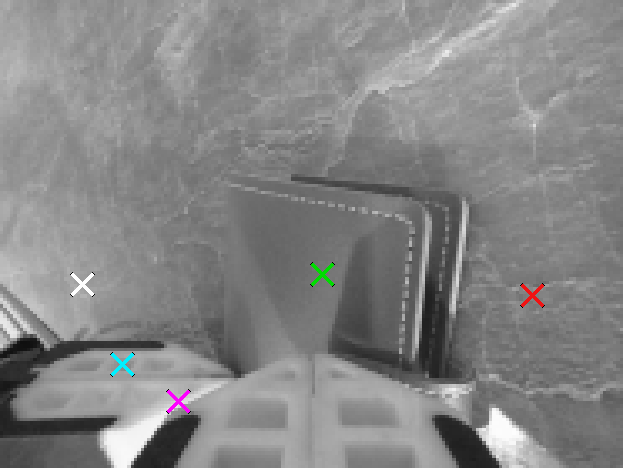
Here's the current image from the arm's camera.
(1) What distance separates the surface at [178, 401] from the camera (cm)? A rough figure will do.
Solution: approx. 11 cm
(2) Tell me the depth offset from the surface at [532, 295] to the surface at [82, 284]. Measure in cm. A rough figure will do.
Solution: approx. 18 cm
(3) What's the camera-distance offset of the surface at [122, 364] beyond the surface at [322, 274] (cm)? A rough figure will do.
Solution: approx. 3 cm
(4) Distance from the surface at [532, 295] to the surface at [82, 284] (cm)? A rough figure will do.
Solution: approx. 28 cm
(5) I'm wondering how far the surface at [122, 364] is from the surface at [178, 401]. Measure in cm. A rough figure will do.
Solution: approx. 4 cm
